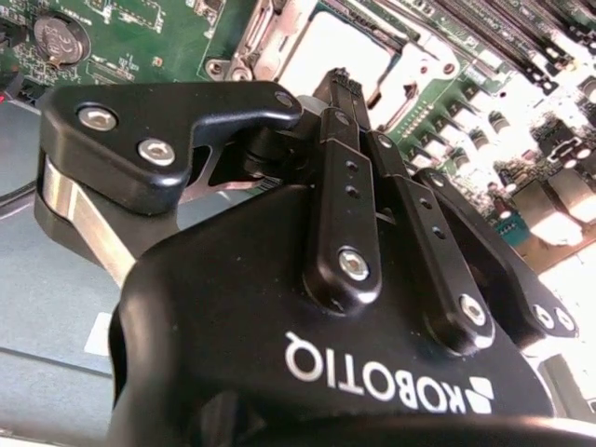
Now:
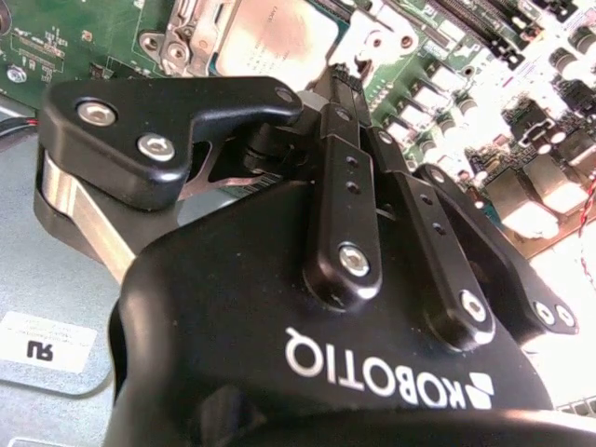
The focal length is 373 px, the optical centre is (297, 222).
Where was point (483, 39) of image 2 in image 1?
[519, 67]
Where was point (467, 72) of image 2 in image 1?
[502, 95]
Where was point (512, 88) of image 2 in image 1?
[542, 109]
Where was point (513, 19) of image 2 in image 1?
[547, 49]
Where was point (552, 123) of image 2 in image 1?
[579, 141]
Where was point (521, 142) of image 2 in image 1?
[550, 157]
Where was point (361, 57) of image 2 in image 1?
[408, 82]
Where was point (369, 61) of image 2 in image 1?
[414, 86]
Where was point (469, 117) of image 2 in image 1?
[502, 135]
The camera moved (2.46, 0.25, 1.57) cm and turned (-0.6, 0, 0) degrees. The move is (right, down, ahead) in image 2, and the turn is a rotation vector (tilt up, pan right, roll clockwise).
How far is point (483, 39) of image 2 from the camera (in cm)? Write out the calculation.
Match in image 1: (519, 67)
Lens distortion: small
With the camera's turn undone = (519, 67) rotated by (0.6, 0, 0) degrees = (520, 62)
Parallax in x = 520 − 483 = 37 px
Pixels from centre = 520 − 297 = 223 px
Depth = (focal length × move right − pixels from centre × move ahead) ÷ parallax = (373 × 2.46 − 223 × 1.57) ÷ 37 = (917.58 − 350.11) ÷ 37 = 567.47 ÷ 37 = 15.3 cm
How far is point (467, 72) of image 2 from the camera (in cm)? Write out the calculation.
Match in image 1: (502, 95)
Lens distortion: small
With the camera's turn undone = (502, 95) rotated by (0.6, 0, 0) degrees = (503, 91)
Parallax in x = 503 − 467 = 36 px
Pixels from centre = 503 − 297 = 206 px
Depth = (focal length × move right − pixels from centre × move ahead) ÷ parallax = (373 × 2.46 − 206 × 1.57) ÷ 36 = (917.58 − 323.42) ÷ 36 = 594.16 ÷ 36 = 16.5 cm
